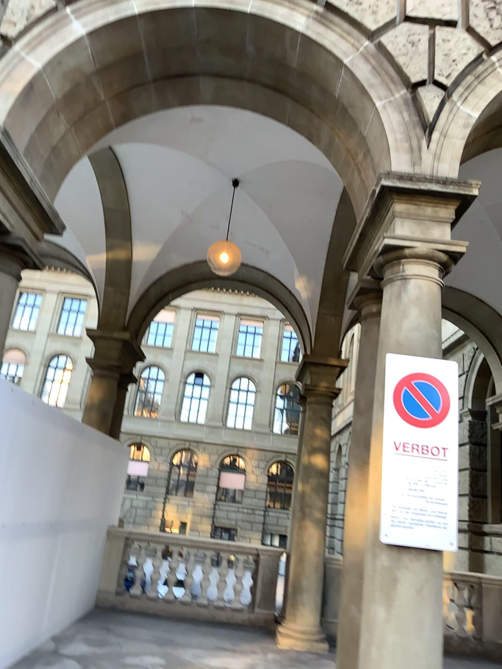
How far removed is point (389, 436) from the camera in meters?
3.04

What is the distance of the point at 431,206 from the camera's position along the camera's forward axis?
3.46 meters

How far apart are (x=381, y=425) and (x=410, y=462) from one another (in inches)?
9.7

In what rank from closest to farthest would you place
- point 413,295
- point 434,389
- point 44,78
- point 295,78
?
1. point 434,389
2. point 413,295
3. point 44,78
4. point 295,78

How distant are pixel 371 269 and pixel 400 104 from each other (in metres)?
1.10

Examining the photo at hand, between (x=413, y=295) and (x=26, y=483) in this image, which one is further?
(x=26, y=483)

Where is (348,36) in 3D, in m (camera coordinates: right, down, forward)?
(0.67, -2.01, 3.83)

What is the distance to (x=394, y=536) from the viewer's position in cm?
287

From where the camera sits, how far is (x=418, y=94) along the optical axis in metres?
3.70

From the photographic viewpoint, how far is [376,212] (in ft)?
12.5

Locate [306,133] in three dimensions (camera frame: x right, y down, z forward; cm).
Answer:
(48, -168, 481)

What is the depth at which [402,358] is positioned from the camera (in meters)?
3.16

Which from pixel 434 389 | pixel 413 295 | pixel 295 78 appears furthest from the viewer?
pixel 295 78

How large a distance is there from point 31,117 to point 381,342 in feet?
9.43

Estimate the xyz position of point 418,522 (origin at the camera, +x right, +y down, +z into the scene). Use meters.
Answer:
(0.87, 1.01, 2.89)

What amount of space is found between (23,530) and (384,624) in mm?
2957

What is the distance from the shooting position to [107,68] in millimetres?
4309

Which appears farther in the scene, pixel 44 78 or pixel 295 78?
pixel 295 78

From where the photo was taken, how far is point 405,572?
9.13ft

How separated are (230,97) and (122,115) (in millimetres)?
948

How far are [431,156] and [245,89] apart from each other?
1910 mm

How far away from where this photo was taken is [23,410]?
430 centimetres

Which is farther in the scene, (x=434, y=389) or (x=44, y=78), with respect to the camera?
(x=44, y=78)
